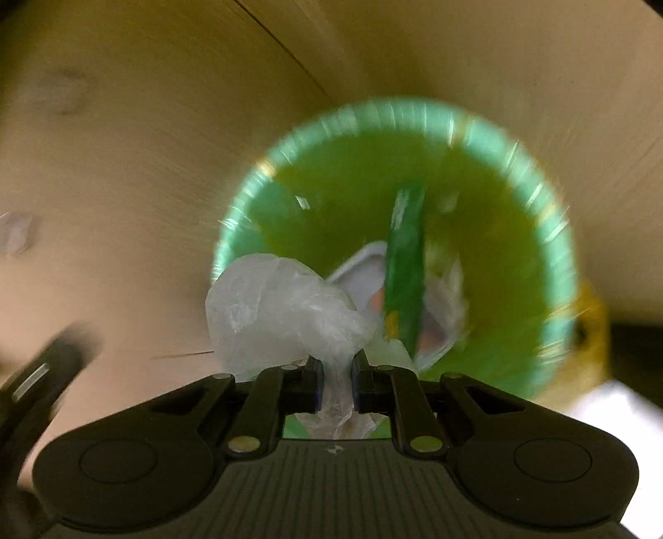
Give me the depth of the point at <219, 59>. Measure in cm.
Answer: 16.7 cm
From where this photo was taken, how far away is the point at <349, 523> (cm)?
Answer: 3.9 cm
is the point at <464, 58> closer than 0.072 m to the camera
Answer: no
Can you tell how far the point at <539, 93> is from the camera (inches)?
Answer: 5.7 in
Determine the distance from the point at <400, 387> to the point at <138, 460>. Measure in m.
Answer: 0.067 m
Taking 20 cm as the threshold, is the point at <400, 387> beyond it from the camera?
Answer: no
